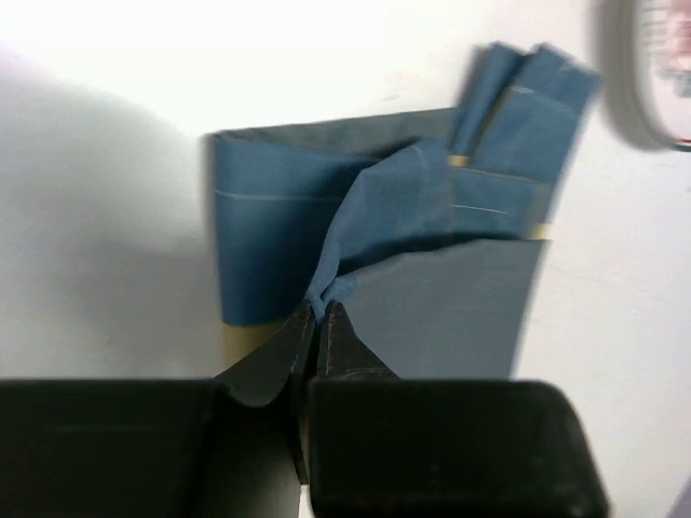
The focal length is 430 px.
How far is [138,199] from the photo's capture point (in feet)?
0.557

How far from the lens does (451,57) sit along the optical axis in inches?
8.29

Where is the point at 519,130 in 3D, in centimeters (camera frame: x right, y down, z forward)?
(9.8, -7.1, 22.6)

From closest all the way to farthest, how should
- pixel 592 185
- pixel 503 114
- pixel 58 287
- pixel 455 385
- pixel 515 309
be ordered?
pixel 455 385, pixel 58 287, pixel 503 114, pixel 515 309, pixel 592 185

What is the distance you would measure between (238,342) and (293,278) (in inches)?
1.62

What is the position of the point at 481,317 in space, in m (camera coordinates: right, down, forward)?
(0.084, 0.032, 0.248)

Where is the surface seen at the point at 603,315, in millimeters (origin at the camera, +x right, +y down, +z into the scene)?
(227, 45, 358)

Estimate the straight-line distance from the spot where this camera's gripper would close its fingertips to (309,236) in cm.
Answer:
5.8

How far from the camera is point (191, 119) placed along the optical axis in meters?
0.168

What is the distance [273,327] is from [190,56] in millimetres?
123

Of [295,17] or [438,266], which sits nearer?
[295,17]

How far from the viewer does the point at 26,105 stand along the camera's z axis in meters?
0.144

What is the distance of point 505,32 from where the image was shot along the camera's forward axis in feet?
0.722

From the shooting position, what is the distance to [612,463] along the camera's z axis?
18.73 inches

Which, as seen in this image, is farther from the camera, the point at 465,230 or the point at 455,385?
the point at 465,230

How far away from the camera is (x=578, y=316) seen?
1.118 feet

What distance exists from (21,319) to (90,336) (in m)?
0.025

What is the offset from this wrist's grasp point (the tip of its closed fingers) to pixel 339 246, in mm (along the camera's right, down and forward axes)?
(6, -24, 43)

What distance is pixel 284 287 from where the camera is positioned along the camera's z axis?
203 millimetres

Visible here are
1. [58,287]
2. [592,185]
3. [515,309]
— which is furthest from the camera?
[592,185]

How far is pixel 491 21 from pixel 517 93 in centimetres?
3.9

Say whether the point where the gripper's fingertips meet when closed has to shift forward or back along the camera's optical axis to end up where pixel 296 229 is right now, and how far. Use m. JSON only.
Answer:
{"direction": "forward", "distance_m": 0.046}

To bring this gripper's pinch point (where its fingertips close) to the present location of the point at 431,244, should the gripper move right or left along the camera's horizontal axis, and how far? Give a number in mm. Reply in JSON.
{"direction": "right", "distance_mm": 55}

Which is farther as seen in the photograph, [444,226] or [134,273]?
[444,226]

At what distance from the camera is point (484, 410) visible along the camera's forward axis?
0.033 meters

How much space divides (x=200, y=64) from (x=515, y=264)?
0.195 meters
